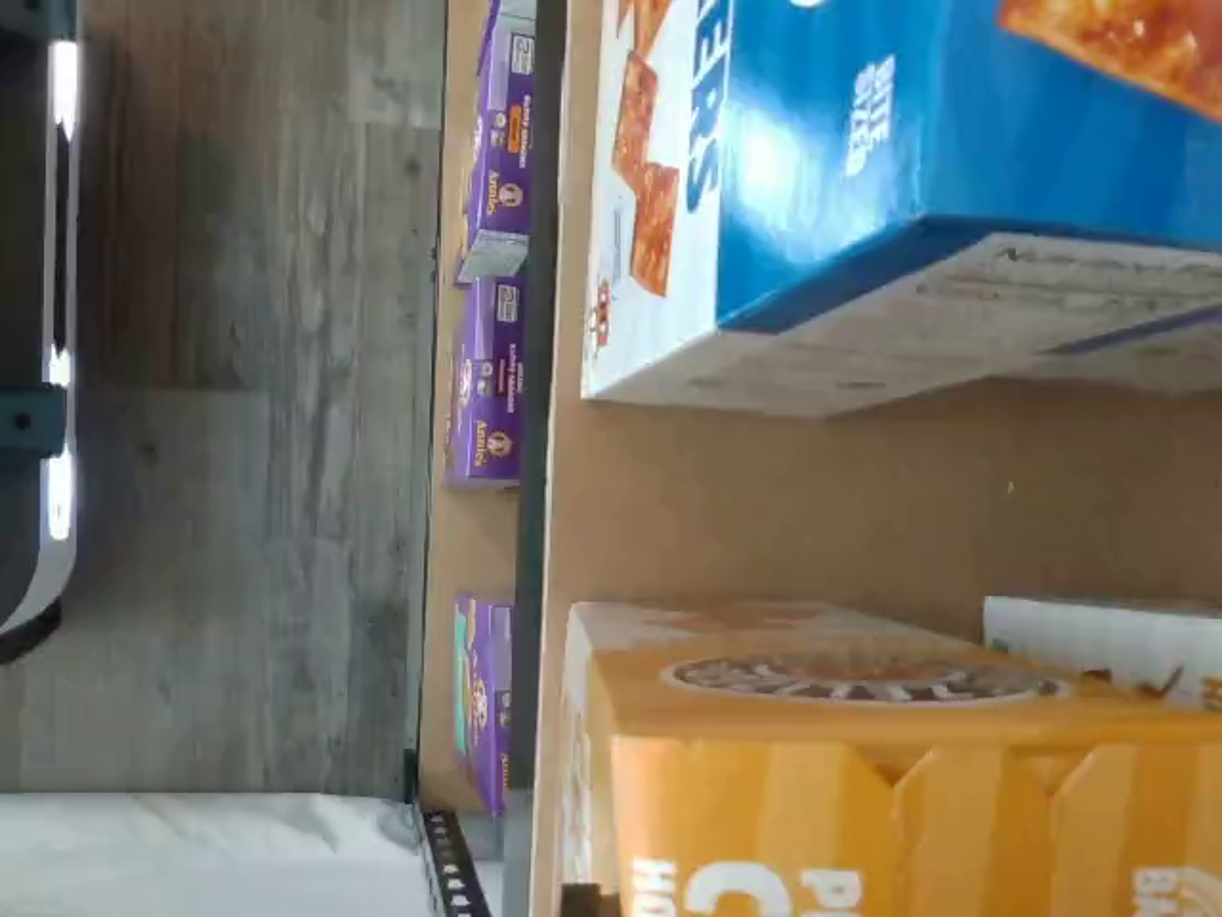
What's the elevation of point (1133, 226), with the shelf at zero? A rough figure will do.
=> 22 centimeters
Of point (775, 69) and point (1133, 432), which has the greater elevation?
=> point (775, 69)
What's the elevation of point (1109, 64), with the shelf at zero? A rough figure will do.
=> 22 centimeters
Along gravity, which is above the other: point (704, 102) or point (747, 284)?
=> point (747, 284)
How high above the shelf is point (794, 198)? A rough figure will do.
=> 17 centimeters
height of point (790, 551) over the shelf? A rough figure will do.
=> 0 centimeters
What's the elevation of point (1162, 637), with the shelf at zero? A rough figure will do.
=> 8 centimeters
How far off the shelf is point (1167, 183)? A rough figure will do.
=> 22 centimeters
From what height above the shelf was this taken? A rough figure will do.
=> 33 centimeters
